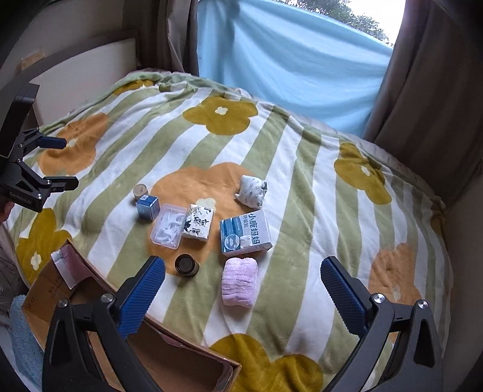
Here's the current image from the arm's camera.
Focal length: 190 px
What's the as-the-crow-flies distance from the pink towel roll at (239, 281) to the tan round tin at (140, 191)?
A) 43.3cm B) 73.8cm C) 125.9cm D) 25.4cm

D

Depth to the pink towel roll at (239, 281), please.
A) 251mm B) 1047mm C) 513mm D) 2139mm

A

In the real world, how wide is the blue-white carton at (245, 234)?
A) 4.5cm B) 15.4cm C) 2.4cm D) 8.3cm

D

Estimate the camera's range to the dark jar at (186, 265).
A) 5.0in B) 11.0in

B

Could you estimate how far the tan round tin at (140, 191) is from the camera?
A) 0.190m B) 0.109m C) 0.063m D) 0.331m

D

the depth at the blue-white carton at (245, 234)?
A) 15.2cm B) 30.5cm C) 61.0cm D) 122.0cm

B

